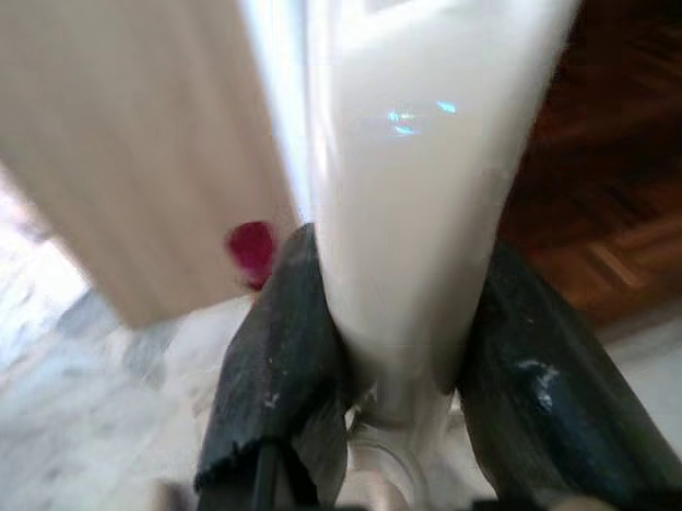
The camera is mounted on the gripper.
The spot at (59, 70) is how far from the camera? 29.1 inches
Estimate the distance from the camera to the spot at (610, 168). 34.1 inches
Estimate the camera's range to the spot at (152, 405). 36.0 inches
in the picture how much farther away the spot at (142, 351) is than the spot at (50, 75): 11.2 inches
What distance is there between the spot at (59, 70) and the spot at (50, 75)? 0.7 inches
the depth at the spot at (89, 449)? 34.2 inches
